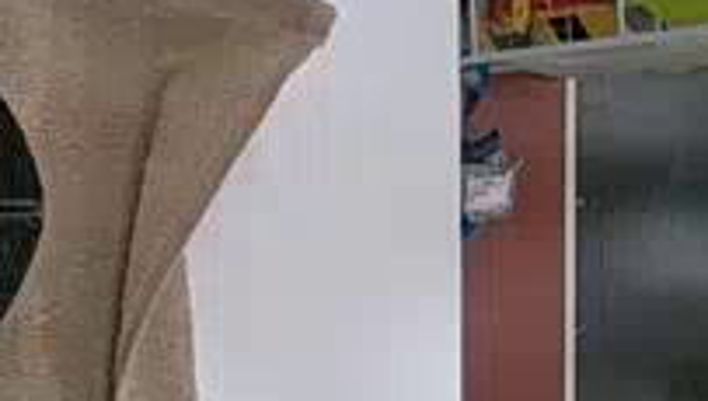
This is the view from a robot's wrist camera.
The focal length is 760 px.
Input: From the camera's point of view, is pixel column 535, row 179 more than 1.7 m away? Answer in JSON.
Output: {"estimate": true}
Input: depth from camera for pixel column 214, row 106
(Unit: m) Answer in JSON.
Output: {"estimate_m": 0.343}
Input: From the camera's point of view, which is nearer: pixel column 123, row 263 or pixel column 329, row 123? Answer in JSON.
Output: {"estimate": "pixel column 123, row 263"}
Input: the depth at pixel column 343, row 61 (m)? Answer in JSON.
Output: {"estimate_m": 0.429}
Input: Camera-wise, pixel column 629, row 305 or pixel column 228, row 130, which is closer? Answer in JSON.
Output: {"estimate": "pixel column 228, row 130"}
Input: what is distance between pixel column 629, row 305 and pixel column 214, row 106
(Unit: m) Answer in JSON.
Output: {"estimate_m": 3.789}
